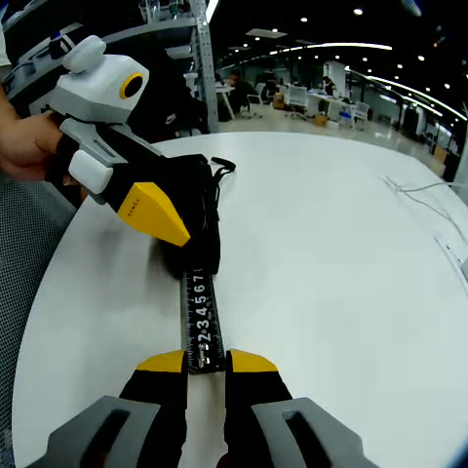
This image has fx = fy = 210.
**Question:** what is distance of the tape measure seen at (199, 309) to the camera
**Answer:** Maybe 14.1 centimeters.

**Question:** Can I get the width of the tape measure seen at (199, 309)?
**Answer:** Just about 2.3 centimeters.

